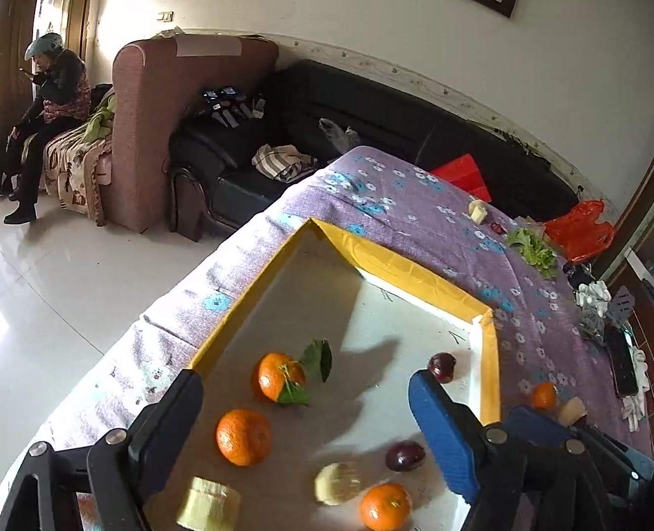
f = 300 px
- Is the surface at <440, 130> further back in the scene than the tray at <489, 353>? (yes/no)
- Yes
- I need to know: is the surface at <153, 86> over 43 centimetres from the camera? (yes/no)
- Yes
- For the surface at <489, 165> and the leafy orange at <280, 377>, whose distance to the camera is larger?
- The surface at <489, 165>
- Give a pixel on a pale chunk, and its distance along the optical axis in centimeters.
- <209, 507>, 10.9 centimetres
